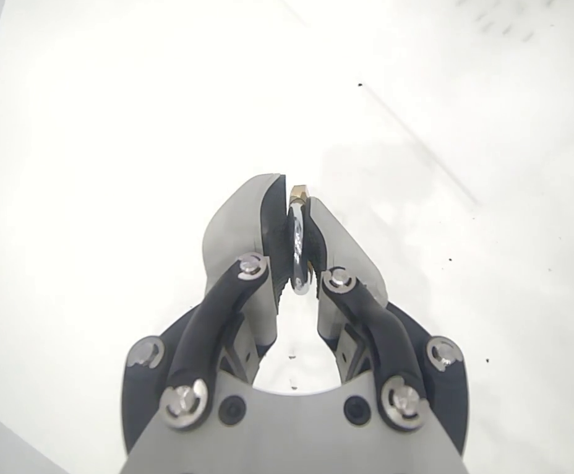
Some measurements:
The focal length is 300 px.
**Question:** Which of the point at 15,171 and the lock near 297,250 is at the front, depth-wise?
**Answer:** The lock near 297,250.

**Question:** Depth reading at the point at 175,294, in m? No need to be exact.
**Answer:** About 0.23 m.

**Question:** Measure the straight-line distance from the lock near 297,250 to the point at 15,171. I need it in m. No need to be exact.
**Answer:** About 0.28 m.

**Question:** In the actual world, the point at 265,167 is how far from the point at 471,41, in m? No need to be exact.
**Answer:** About 0.15 m.

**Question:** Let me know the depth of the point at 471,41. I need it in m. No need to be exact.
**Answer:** About 0.15 m.

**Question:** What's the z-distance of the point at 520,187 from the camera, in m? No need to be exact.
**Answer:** About 0.17 m.

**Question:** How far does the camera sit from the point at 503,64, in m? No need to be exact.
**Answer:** About 0.15 m.

